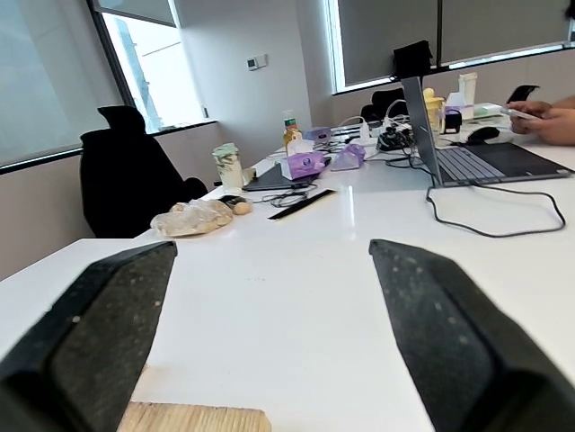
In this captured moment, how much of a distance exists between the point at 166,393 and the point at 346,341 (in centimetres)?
17.8

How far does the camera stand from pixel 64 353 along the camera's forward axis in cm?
5.2

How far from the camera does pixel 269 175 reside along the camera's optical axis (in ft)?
3.007

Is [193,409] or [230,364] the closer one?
[193,409]

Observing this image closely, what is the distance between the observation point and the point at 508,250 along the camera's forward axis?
0.331 m

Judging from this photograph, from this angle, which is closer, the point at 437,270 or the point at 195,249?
the point at 437,270

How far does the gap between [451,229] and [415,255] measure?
386mm

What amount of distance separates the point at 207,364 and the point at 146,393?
0.061 metres

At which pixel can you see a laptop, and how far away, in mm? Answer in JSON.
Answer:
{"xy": [467, 154], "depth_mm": 675}

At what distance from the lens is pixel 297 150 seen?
838 mm

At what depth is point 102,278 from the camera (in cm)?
6.5

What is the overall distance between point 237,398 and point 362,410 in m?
0.104

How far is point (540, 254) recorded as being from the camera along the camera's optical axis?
316mm

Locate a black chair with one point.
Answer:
(131, 171)

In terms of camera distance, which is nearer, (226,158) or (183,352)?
(183,352)

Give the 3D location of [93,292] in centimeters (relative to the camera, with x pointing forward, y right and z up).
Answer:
(6.1, -4.2, -1.4)

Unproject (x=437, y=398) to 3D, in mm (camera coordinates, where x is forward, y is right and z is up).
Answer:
(63, 36, -39)

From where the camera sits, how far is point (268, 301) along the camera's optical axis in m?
0.346

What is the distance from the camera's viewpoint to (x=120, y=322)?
0.219 feet
